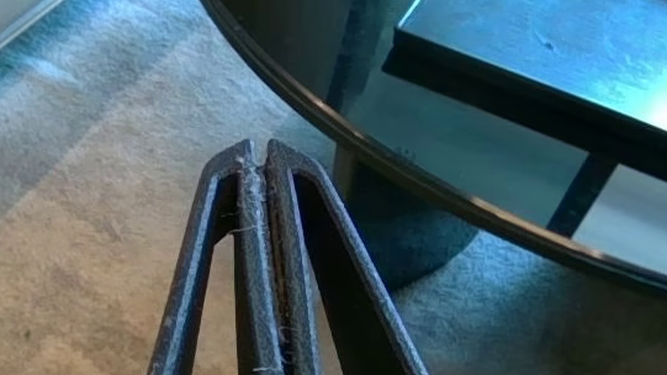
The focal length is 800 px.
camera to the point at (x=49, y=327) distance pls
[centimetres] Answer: It's roughly 91.4 cm from the lens.
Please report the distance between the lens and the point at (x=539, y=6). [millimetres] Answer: Looks like 727 mm.
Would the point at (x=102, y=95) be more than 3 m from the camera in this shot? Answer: No
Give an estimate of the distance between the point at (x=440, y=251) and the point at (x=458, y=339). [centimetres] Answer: roughly 11.7 cm
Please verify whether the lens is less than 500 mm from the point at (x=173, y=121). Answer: No
